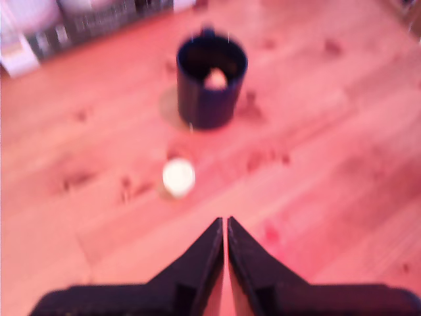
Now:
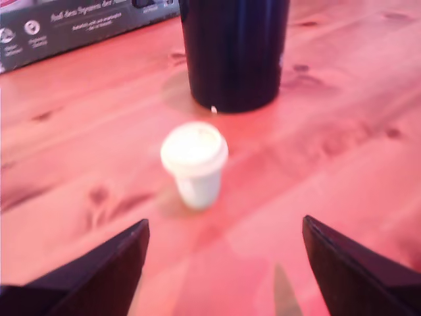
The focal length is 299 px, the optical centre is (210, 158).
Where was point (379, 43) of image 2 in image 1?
[308, 78]
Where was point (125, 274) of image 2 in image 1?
on the gripper
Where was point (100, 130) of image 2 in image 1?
[121, 133]
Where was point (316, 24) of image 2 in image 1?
[274, 46]
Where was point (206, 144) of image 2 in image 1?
[185, 176]
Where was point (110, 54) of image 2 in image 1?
[120, 55]
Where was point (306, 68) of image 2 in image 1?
[254, 97]
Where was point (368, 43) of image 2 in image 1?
[301, 76]
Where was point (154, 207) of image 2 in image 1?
[155, 192]
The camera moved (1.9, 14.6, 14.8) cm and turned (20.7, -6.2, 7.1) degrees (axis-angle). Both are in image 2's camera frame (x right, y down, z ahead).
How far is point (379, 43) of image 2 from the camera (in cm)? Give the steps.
Match in image 1: (308, 78)
Lens distortion: small
Corrected for the turn = (308, 78) rotated by (-20.7, 6.2, -7.1) degrees = (337, 173)
Parallax in y = 173 − 43 = 130 px
Pixels from centre = 173 − 158 = 15 px
Depth = (focal length × move down − pixels from centre × move ahead) / parallax = (299 × 14.6 − 15 × 14.8) / 130 = (4365.4 − 222) / 130 = 4143.4 / 130 = 31.9 cm
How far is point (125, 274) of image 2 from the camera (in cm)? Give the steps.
Match in image 1: it moves with the camera, so can't triangulate
Depth ≈ 10.8 cm
